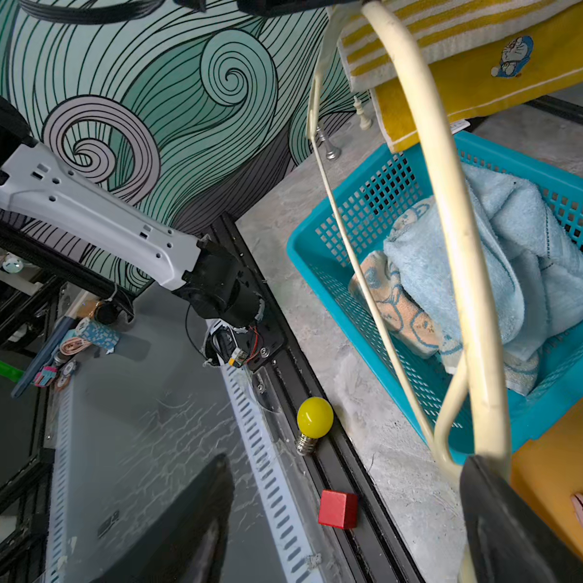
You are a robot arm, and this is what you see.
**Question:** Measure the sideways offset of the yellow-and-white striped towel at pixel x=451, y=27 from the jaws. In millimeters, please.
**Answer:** right: 116 mm

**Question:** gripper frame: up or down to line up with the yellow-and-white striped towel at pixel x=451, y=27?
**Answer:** up

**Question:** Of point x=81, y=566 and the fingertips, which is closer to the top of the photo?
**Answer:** the fingertips

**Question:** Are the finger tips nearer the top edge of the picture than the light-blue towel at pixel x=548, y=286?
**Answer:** no

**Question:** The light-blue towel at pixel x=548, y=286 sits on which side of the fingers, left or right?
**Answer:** right

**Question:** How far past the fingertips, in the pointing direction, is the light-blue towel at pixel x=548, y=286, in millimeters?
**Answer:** 259 mm

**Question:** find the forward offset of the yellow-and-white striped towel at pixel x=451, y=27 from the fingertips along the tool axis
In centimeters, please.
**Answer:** 37.6 cm

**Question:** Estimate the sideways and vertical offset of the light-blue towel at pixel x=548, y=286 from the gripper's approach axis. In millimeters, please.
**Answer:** right: 222 mm, then down: 70 mm

